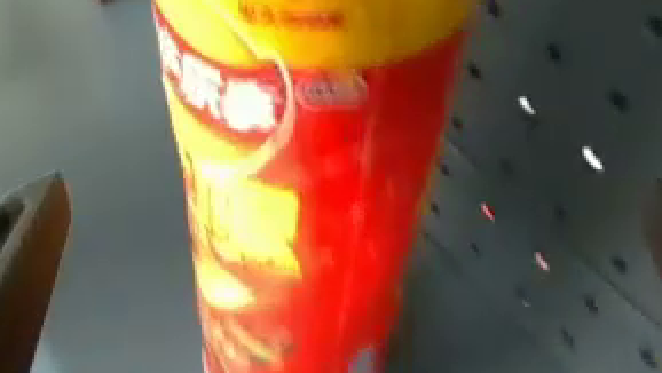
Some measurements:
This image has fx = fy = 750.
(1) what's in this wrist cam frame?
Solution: A blurry close-up of a red and yellow cylindrical package with white lettering, against a grey background with dark spots on the right and gripper tips at the edges.
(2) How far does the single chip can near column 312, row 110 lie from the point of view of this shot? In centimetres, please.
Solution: about 14.8 cm
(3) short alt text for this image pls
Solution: Blurry red and yellow container near gripper
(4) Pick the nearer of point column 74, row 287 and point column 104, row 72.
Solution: point column 74, row 287
